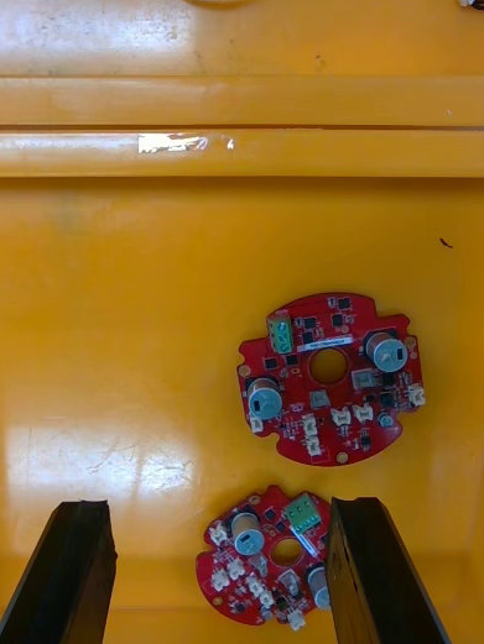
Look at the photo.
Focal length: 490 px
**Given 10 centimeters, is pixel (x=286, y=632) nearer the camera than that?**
no

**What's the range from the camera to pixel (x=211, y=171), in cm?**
15.8 centimeters

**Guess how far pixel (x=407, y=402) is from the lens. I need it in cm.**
25.3 centimeters

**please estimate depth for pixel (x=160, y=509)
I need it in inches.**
11.3 inches

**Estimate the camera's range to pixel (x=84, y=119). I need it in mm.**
151 millimeters

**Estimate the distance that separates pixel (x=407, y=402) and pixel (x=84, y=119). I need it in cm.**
19.9 centimeters

